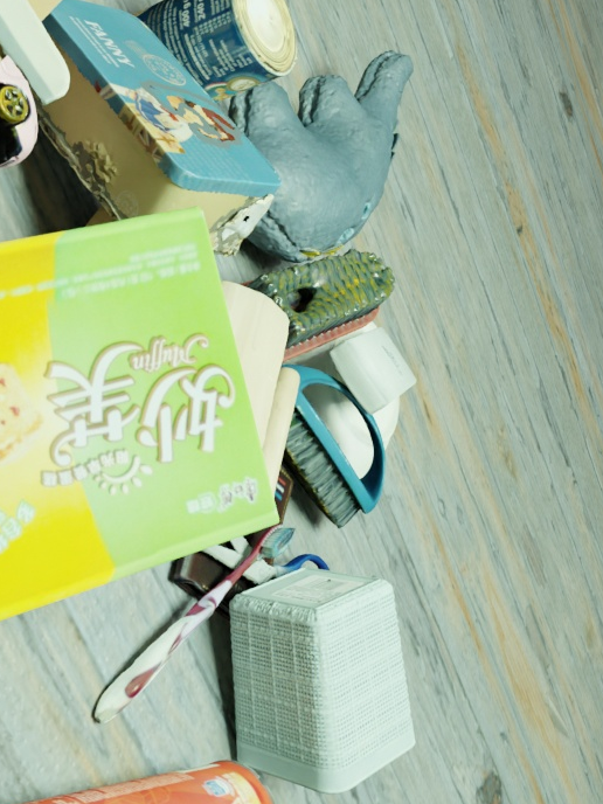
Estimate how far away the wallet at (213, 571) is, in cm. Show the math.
Edges: (168, 580), (295, 475)
Physical size across the line of sight ≈ 11.1 cm
Size in the image = √((295 - 168)² + (580 - 475)²) = 165 px
Focal length ≈ 1070 px
Depth = focal length · physical size / size in the image = 1070 · 11.1 / 165 = 72.0 cm
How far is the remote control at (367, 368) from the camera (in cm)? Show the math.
Edges: (350, 335), (393, 401)
Physical size across the line of sight ≈ 6.0 cm
Size in the image = √((393 - 350)² + (401 - 335)²) = 79 px
Depth = focal length · physical size / size in the image = 1070 · 6.0 / 79 = 81.3 cm
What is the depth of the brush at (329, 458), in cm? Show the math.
Edges: (292, 366), (378, 502)
Physical size across the line of sight ≈ 11.8 cm
Size in the image = √((378 - 292)² + (502 - 366)²) = 161 px
Depth = focal length · physical size / size in the image = 1070 · 11.8 / 161 = 78.4 cm
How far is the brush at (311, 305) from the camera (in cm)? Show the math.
Edges: (246, 285), (393, 276)
Physical size across the line of sight ≈ 10.8 cm
Size in the image = √((393 - 246)² + (285 - 276)²) = 147 px
Depth = focal length · physical size / size in the image = 1070 · 10.8 / 147 = 78.6 cm
